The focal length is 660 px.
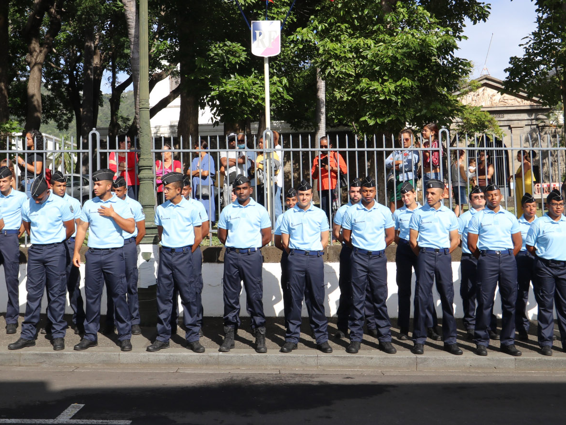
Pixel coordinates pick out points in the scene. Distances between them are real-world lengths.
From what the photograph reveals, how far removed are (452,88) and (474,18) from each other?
2.11 m

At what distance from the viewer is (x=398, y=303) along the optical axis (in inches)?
339

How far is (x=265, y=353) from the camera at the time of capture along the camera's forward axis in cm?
731

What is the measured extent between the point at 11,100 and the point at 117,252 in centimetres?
2246

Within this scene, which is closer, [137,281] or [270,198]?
[137,281]

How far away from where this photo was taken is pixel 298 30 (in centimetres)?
1582

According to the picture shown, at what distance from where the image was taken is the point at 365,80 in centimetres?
1478

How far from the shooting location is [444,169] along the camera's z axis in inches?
384

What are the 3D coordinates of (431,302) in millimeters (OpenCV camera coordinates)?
(1775, 1068, 7845)

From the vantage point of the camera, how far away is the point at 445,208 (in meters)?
7.75

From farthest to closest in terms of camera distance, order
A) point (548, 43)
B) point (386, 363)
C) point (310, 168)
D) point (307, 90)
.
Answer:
point (307, 90) → point (548, 43) → point (310, 168) → point (386, 363)

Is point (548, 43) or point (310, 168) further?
point (548, 43)

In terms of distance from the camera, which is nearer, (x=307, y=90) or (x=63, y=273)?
(x=63, y=273)

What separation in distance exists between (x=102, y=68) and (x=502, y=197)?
22949 mm

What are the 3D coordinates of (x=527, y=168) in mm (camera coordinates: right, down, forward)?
(3611, -642, 9730)

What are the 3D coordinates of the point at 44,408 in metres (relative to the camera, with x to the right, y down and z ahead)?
(-1.93, 1.59, 5.30)

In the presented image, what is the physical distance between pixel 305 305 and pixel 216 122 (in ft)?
29.8

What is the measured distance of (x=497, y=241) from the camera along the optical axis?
7.46 metres

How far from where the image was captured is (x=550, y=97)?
565 inches

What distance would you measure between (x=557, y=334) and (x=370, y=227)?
9.67 ft

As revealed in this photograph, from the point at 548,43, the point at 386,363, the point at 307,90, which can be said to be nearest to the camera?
the point at 386,363

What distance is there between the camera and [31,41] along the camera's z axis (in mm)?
20022

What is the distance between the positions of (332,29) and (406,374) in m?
10.8
